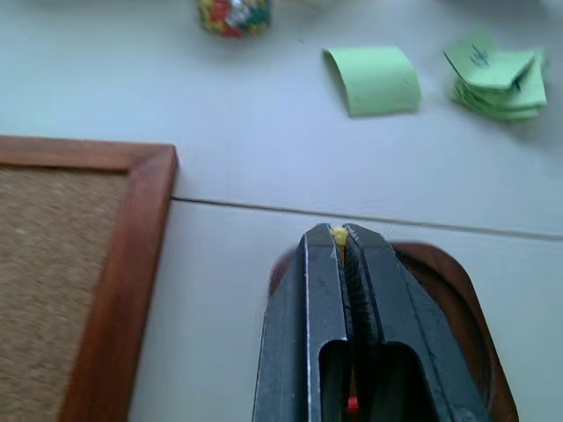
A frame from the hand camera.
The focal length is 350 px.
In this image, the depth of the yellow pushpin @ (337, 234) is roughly 3.5 in.
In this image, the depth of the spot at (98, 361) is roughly 5.2 in.
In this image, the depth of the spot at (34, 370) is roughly 5.1 in.
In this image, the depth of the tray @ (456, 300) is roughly 6.2 in.
